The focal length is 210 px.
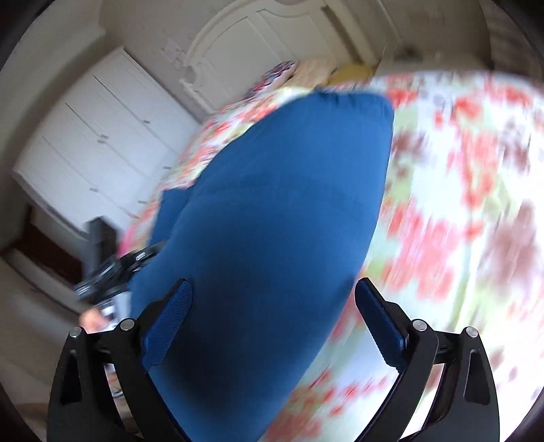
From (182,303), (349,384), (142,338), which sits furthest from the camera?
(349,384)

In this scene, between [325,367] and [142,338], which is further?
[325,367]

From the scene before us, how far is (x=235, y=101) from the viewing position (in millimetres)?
1490

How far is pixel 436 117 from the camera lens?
194mm

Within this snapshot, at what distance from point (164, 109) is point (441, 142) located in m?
2.38

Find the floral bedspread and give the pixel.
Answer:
(459,204)

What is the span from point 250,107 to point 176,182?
0.28 metres

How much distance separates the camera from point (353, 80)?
699 mm

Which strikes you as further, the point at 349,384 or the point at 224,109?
the point at 224,109

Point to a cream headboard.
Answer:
(258, 44)

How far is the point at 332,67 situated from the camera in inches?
32.44

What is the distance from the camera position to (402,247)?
0.15 m

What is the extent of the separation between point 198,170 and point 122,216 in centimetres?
181.8

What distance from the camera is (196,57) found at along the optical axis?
3.744 feet

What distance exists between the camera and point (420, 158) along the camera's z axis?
0.18 meters

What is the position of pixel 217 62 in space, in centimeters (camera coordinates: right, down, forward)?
(-40.8, -118.7, 114.1)

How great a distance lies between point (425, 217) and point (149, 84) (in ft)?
8.21

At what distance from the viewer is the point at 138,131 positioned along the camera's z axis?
5.329 ft

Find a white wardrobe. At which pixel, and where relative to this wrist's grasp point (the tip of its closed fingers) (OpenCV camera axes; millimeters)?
(102, 143), offset (-1651, -824, 1262)

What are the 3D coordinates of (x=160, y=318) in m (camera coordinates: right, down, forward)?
(-0.050, 0.041, 0.075)
